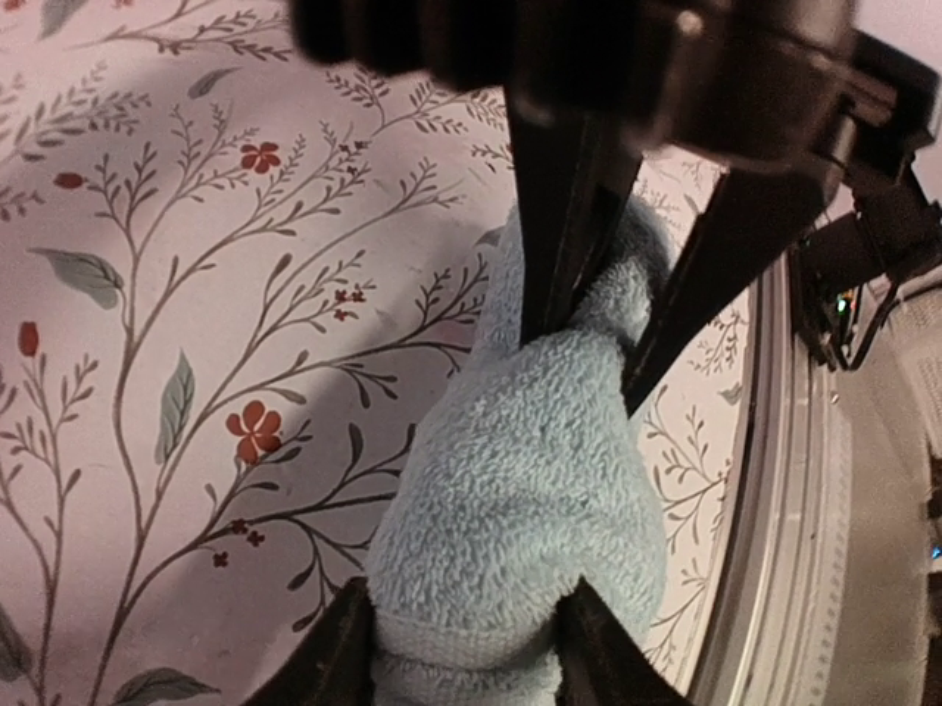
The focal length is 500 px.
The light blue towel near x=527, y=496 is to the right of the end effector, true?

Yes.

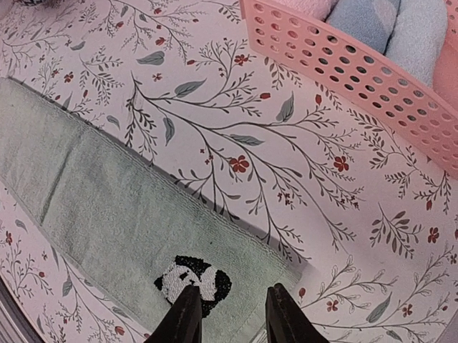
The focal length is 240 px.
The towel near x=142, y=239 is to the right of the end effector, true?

No.

